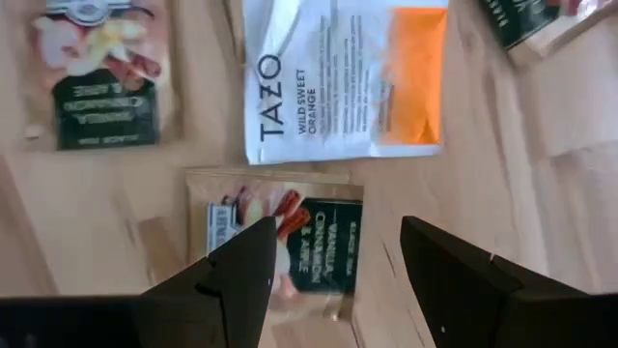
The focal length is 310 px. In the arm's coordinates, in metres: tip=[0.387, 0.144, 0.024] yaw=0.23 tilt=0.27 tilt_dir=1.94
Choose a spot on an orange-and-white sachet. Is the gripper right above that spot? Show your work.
Orange-and-white sachet: at (343, 82)
Spot straight below the gripper: (341, 211)
Offset right in the picture ≈ 0.000 m
Offset up in the picture ≈ 0.053 m
Picture right, in the arm's axes = (cos(yaw), sin(yaw)) = (cos(0.23), sin(0.23)) = (0.974, 0.228)
Picture up, in the arm's axes = (-sin(yaw), cos(yaw)) = (-0.228, 0.974)
Move = offset right · picture right + offset up · picture up = 0.000 · (0.974, 0.228) + 0.053 · (-0.228, 0.974) = (-0.012, 0.052) m
New position = tip + move = (0.387, 0.144) + (-0.012, 0.052) = (0.375, 0.196) m
Distance to move = √((-0.012)² + 0.052²) = 0.053 m
Lined up (within 0.02 m)? 0.053 ≥ 0.02, so no
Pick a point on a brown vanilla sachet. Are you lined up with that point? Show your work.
Brown vanilla sachet: at (290, 246)
Spot straight below the gripper: (341, 211)
Offset right in the picture ≈ -0.022 m
Offset up in the picture ≈ -0.016 m
Picture right, in the arm's axes = (cos(yaw), sin(yaw)) = (cos(0.23), sin(0.23)) = (0.974, 0.228)
Picture up, in the arm's axes = (-sin(yaw), cos(yaw)) = (-0.228, 0.974)
Move = offset right · picture right + offset up · picture up = -0.022 · (0.974, 0.228) + (-0.016) · (-0.228, 0.974) = (-0.018, -0.021) m
New position = tip + move = (0.387, 0.144) + (-0.018, -0.021) = (0.369, 0.123) m
Distance to move = √((-0.018)² + (-0.021)²) = 0.028 m
Lined up (within 0.02 m)? 0.028 ≥ 0.02, so no
